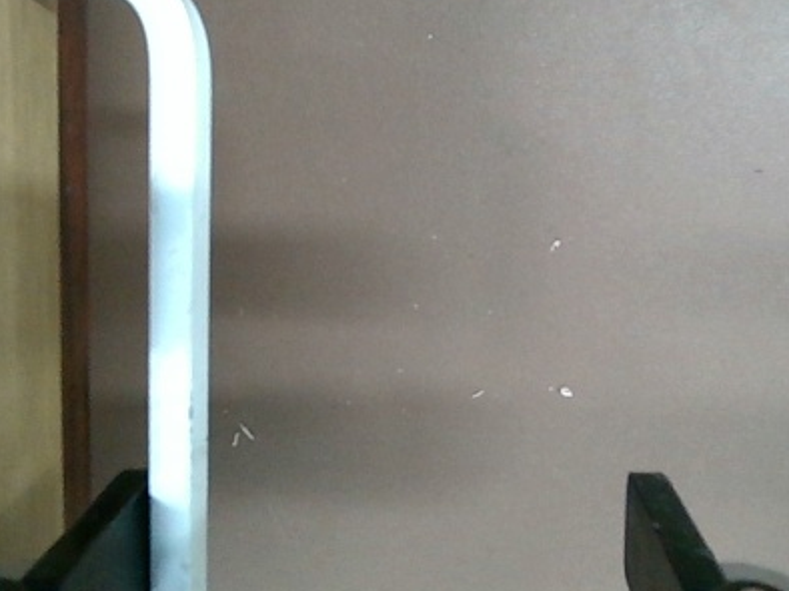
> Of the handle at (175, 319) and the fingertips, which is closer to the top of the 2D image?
the handle at (175, 319)
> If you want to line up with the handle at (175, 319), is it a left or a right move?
left
